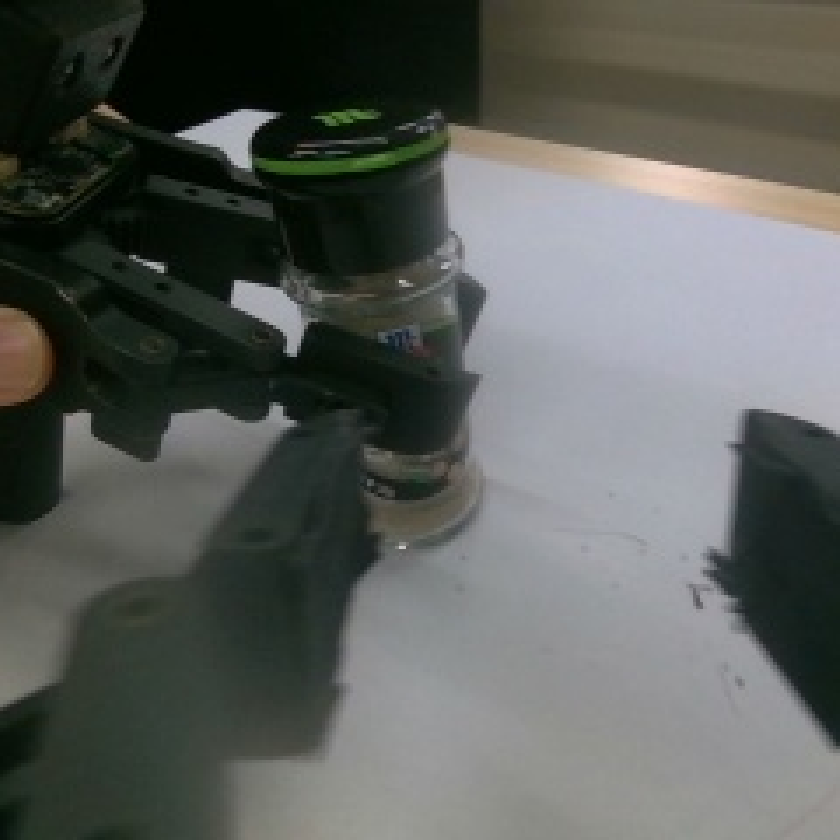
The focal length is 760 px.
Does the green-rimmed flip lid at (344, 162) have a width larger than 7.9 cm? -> no
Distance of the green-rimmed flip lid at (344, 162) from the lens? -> 148 mm
